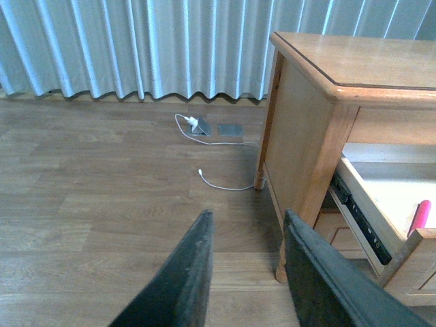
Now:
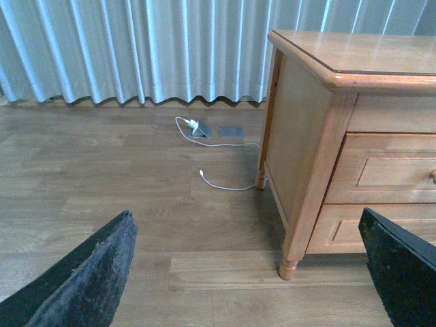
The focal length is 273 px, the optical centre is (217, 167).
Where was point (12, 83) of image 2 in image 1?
[10, 76]
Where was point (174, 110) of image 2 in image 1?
[173, 105]
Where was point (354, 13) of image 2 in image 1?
[357, 11]
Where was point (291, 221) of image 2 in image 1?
hidden
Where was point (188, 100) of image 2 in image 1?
[188, 96]
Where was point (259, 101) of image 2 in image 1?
[259, 98]
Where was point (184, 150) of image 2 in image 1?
[184, 148]
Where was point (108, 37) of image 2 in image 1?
[108, 32]
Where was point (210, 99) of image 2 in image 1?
[210, 96]
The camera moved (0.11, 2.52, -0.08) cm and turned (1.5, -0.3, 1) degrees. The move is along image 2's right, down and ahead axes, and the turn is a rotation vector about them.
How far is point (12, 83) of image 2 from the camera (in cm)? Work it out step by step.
In image 1: (10, 76)
Lens distortion: small
Without the rotation = (10, 76) rotated by (-1.5, 0.3, -1) degrees = (12, 88)
Shift in y = 88 − 83 = 5 px, too small to triangulate
Depth by eye ≈ 140.9 cm
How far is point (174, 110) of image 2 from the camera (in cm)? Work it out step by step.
In image 1: (173, 105)
Lens distortion: small
Without the rotation = (173, 105) rotated by (-1.5, 0.3, -1) degrees = (174, 113)
Shift in y = 113 − 110 = 3 px, too small to triangulate
Depth by eye ≈ 152.4 cm
